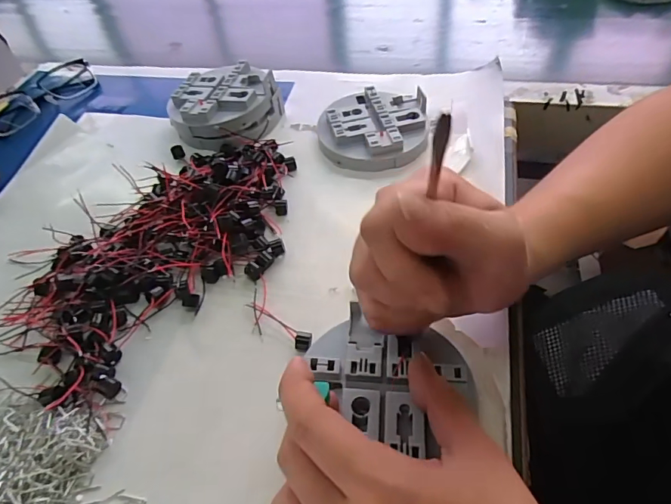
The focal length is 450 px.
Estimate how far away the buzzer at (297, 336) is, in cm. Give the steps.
Edges: (246, 306), (311, 343)
Actual span ~ 5.1 cm
Span in the image = sqrt((311 - 246)**2 + (343 - 306)**2) = 75 px
Distance = focal length * actual span / span in the image = 450 * 5.1 / 75 = 30.6 cm
